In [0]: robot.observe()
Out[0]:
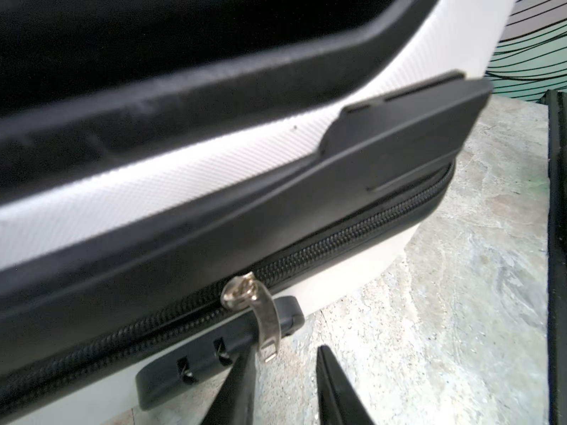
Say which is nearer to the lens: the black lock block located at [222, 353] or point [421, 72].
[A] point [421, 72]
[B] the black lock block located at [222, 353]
A
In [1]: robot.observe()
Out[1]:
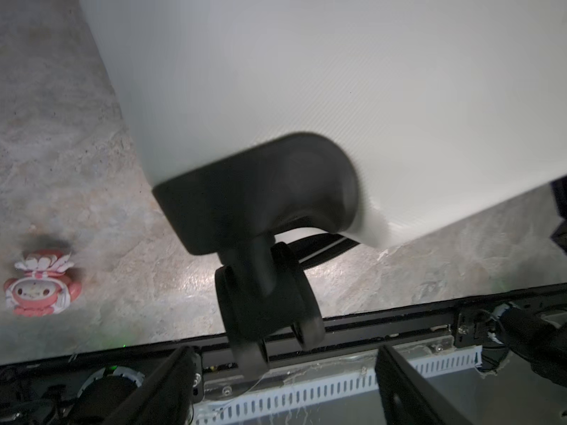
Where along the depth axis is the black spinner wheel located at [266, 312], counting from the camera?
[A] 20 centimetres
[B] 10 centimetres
B
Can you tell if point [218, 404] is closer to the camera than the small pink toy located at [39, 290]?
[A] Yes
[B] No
B
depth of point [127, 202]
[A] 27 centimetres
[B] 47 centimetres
A
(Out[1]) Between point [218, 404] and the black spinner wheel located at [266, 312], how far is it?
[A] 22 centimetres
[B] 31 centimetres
B
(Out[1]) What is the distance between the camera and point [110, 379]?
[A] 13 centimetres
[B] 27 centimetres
B
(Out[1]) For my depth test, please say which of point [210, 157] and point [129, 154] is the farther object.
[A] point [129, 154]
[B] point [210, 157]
A
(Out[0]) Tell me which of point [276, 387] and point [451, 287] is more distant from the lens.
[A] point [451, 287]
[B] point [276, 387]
A
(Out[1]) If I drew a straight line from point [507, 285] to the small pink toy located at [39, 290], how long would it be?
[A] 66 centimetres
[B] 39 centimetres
A
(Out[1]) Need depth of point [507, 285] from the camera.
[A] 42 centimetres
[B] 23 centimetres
A
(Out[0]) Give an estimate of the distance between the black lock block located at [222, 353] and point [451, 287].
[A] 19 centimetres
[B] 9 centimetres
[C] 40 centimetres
A
